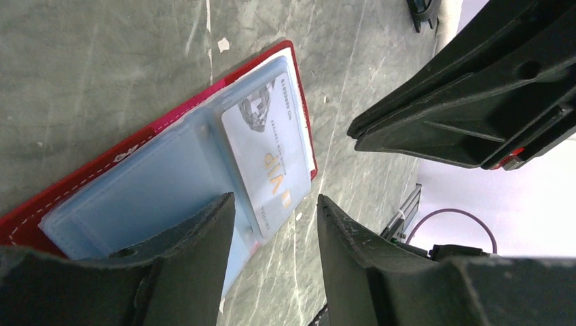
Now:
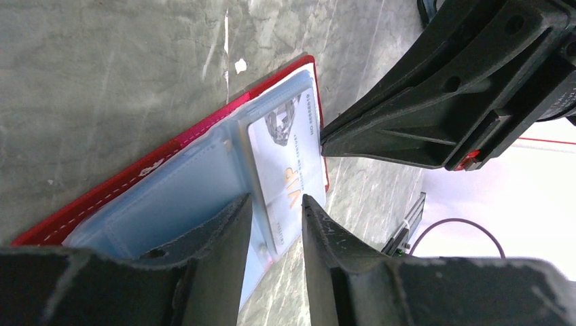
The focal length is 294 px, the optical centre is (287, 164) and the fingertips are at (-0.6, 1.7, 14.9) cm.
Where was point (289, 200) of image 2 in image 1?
[271, 185]
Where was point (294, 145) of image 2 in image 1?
[272, 130]
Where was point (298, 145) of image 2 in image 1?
[276, 131]
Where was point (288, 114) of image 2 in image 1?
[263, 100]
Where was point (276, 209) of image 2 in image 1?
[258, 195]
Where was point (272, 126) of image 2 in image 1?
[247, 113]
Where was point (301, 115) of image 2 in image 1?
[277, 100]
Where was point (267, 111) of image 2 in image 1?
[241, 97]
